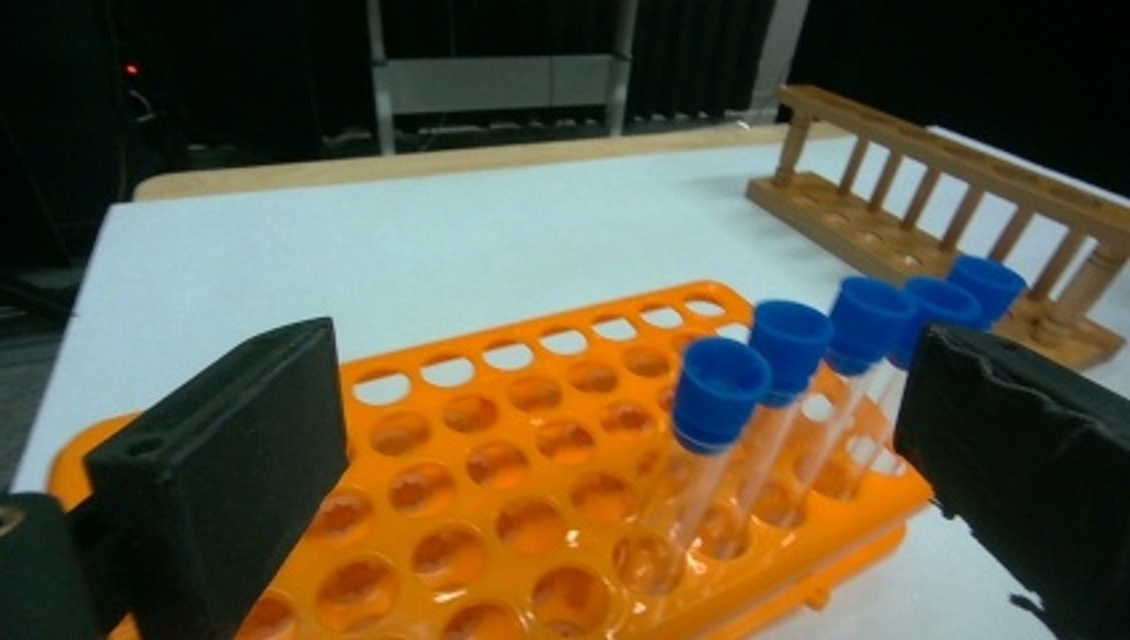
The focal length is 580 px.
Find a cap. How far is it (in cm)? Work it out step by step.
Location: (872, 308)
Opposite edges: (840, 373), (884, 284)
Apparent size = sqrt((884 - 840)**2 + (373 - 284)**2) = 99 px
Real size ~ 2.2 cm
Distance from the camera = focal length * real size / apparent size = 580 * 2.2 / 99 = 12.9 cm
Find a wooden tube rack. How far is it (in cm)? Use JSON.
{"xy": [878, 238], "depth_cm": 39.2}
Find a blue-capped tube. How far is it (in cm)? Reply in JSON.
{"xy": [723, 380], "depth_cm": 11.0}
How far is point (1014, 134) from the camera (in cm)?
100.5
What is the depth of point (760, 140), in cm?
64.5
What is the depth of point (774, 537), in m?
0.158
